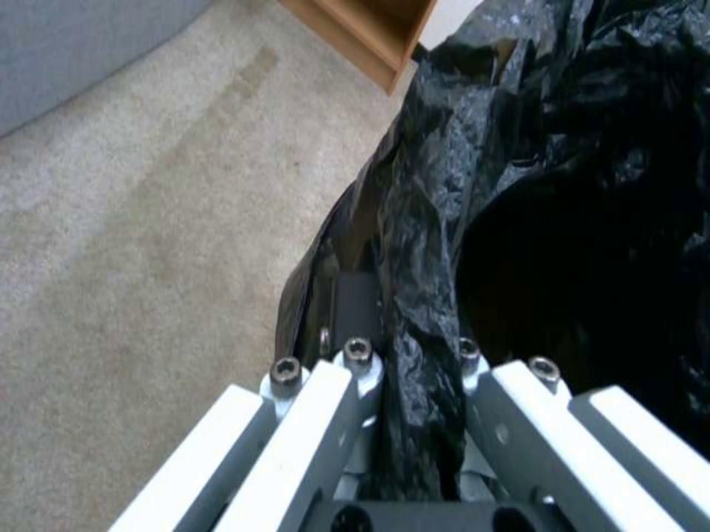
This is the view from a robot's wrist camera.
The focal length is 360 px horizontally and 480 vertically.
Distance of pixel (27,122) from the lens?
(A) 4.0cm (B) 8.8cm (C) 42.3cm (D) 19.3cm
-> (C)
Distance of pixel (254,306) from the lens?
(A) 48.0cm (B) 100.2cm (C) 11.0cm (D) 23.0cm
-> (A)
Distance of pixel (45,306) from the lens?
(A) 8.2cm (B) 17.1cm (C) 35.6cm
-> (C)
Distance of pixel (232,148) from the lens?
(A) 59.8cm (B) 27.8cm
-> (A)
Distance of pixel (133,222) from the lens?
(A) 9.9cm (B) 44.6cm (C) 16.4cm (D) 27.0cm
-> (B)
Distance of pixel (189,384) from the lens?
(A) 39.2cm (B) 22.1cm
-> (A)
